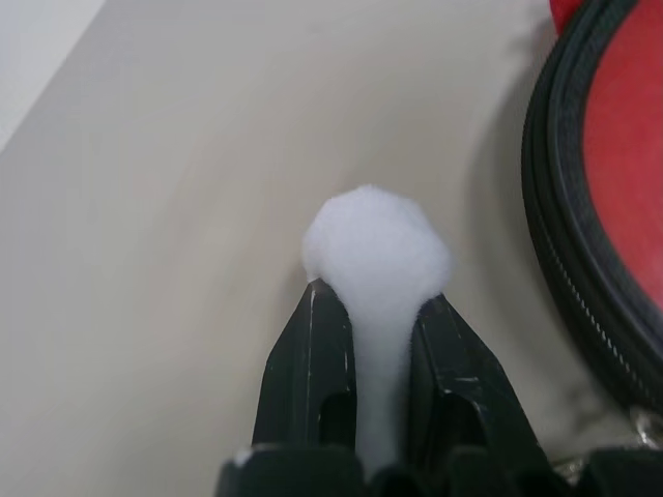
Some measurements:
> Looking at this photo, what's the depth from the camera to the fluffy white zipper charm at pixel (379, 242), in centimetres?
That's 8.2 cm.
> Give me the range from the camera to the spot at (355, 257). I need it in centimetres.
Somewhere near 8.1 cm.
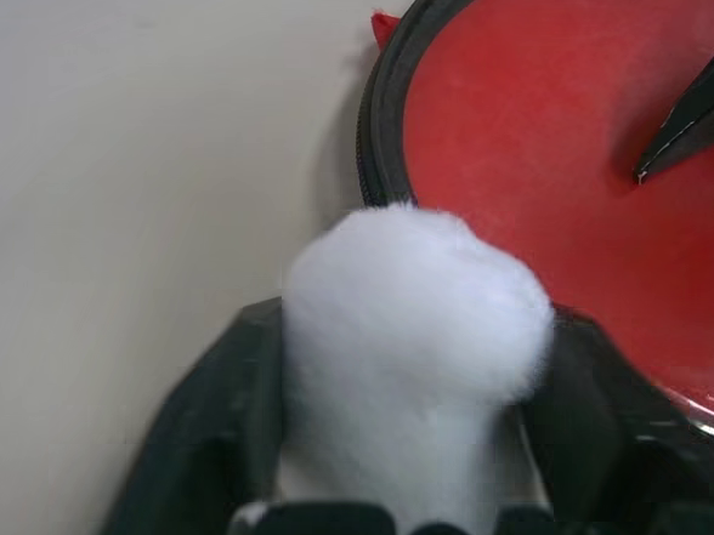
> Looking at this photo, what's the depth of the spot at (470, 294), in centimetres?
That's 7.6 cm.
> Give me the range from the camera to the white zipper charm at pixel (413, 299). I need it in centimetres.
Somewhere near 7.6 cm.
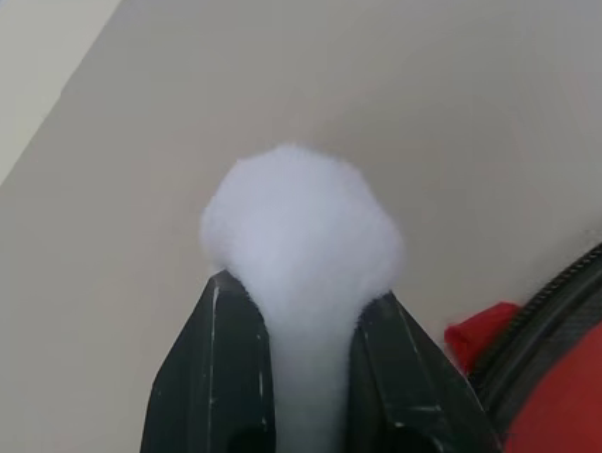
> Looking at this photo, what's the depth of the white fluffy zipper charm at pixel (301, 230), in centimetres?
That's 7.8 cm.
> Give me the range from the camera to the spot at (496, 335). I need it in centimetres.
Somewhere near 12.8 cm.
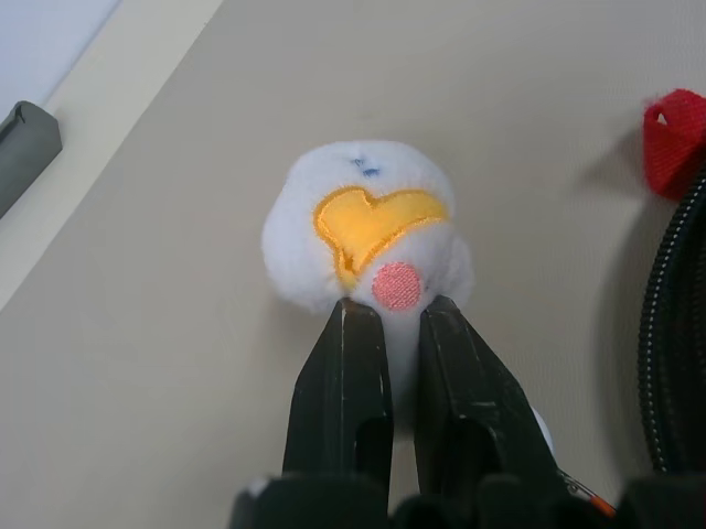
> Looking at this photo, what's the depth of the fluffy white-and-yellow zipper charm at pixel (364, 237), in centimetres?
That's 9.0 cm.
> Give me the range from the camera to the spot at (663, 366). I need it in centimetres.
Somewhere near 9.3 cm.
